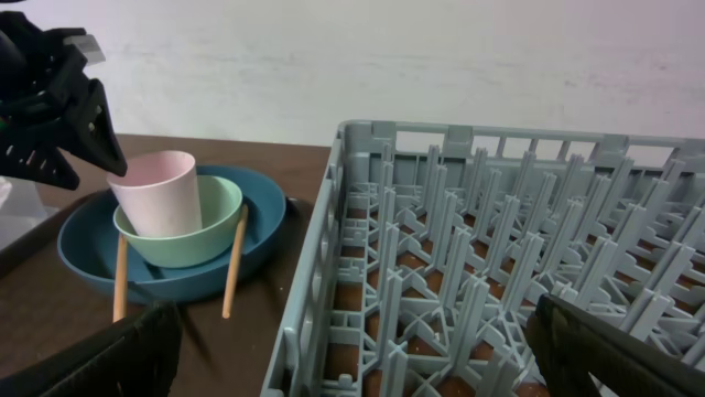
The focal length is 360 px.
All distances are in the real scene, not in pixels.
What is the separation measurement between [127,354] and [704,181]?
610 mm

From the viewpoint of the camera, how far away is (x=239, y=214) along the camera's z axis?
0.357 meters

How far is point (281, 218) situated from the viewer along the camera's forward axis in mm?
341

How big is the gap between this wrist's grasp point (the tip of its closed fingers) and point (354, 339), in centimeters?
19.8

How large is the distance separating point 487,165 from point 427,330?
0.850 ft

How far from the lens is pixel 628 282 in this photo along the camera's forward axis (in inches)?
13.96

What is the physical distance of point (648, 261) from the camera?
377mm

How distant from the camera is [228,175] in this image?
43.3cm

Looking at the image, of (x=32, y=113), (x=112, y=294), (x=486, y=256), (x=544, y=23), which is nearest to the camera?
(x=32, y=113)

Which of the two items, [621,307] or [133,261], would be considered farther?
[133,261]

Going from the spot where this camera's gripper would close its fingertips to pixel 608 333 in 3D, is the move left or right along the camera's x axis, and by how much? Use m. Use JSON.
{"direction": "right", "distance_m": 0.052}

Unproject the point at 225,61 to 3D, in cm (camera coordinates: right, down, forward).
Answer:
(-20.4, -22.3, 58.6)

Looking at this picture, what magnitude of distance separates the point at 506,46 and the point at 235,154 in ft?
1.492

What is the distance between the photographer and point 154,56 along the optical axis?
0.595 m

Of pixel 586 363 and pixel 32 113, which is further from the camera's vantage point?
pixel 32 113

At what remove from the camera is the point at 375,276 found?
337mm

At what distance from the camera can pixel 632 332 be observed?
277 mm

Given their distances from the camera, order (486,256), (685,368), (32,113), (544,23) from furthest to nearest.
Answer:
(544,23) → (486,256) → (32,113) → (685,368)

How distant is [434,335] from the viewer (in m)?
0.270

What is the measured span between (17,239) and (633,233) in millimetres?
599

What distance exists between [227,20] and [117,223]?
379 mm

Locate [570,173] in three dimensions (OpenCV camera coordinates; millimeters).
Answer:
(277, -29, 446)

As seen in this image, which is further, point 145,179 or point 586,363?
point 145,179

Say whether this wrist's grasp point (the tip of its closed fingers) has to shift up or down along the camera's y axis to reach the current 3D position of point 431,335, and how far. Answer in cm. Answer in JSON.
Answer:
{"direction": "down", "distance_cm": 7.1}

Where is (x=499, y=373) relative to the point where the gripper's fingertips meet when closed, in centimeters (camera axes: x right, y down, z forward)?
(9.8, 8.0, 13.6)

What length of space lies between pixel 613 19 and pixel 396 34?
30.3cm

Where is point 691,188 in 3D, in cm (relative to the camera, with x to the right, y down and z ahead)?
(42.8, -1.1, 44.3)
